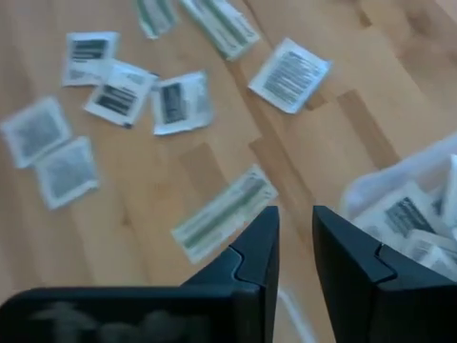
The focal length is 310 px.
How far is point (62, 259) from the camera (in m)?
0.260
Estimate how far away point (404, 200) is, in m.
0.225
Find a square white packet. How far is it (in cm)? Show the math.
Location: (36, 130)
Edge pixels: (9, 147), (63, 115)
Size in the image = √((63 − 9)² + (147 − 115)²) = 63 px
Actual size ≈ 6.0 cm
Distance = focal length × actual size / size in the image = 310 × 6.0 / 63 = 29.5 cm
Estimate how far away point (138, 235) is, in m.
0.256
